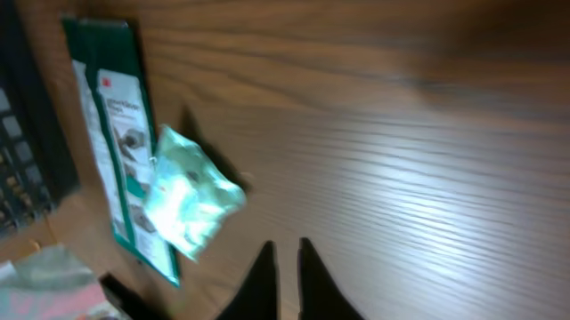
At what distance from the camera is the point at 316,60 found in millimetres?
144

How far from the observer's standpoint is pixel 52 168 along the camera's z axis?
1.391ft

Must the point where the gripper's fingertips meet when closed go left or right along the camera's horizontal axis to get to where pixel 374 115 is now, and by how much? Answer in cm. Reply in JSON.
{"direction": "right", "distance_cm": 4.4}

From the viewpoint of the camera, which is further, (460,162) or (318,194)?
(318,194)

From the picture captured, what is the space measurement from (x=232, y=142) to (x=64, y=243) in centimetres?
82.4

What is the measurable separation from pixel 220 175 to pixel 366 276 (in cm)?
12.0

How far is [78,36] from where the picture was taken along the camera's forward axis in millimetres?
273

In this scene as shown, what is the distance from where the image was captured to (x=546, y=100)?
0.326 ft

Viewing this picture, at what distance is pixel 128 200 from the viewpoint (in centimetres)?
32.6

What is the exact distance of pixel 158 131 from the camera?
0.845 ft

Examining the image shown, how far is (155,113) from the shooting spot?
9.91 inches

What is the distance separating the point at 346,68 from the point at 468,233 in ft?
0.311

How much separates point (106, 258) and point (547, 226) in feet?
2.127

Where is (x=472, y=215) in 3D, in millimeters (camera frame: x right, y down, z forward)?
(85, 25, 128)

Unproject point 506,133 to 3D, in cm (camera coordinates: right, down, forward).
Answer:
(8.6, -1.0, 10.9)

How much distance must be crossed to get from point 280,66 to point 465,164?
0.102 metres

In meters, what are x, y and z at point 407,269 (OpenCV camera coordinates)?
(0.069, 0.062, 0.159)

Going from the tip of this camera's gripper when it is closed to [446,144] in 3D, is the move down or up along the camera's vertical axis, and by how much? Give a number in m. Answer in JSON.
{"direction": "up", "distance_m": 0.041}

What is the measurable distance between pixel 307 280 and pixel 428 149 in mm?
90

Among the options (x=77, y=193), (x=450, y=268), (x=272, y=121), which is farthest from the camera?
(x=77, y=193)

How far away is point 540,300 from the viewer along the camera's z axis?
12.4cm

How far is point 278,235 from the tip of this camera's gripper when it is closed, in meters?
0.121

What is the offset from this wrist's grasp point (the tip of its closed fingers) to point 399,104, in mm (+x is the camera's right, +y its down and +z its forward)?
(53, -59, 34)

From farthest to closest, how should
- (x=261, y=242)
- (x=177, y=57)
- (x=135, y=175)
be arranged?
(x=135, y=175)
(x=261, y=242)
(x=177, y=57)

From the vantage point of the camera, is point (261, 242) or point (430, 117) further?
point (261, 242)

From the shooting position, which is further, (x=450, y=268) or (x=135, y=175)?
(x=135, y=175)

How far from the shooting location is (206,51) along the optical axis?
187 mm
